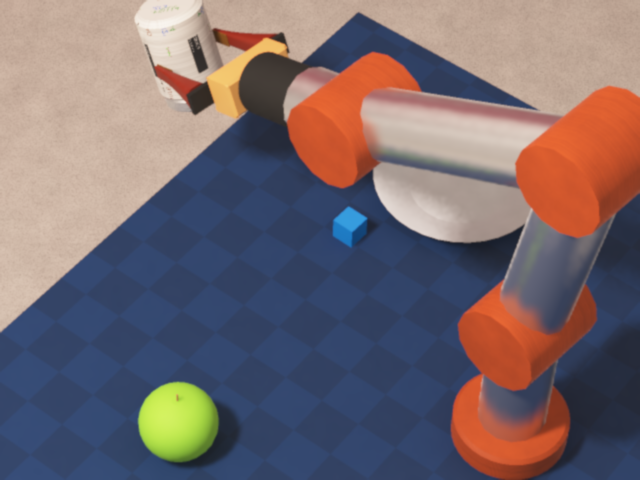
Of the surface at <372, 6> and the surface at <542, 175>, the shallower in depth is the surface at <542, 175>.
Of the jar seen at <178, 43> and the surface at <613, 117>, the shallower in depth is the surface at <613, 117>.
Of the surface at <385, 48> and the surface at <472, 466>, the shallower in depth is the surface at <472, 466>.
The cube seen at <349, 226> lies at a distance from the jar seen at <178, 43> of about 0.30 m.
